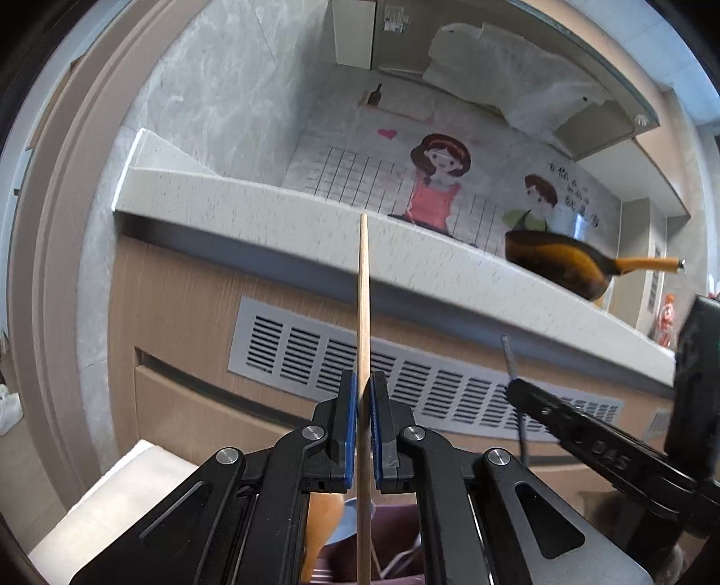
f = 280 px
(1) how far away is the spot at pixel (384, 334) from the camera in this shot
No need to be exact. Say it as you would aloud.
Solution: twenty-six centimetres
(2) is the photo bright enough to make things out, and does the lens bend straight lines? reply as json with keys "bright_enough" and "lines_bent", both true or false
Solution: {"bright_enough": true, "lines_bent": true}
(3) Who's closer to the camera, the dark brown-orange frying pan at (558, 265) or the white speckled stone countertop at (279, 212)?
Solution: the white speckled stone countertop
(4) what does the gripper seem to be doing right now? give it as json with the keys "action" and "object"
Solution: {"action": "holding", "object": "thin wooden stick, maybe a chopstick"}
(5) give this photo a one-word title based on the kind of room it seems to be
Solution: kitchen
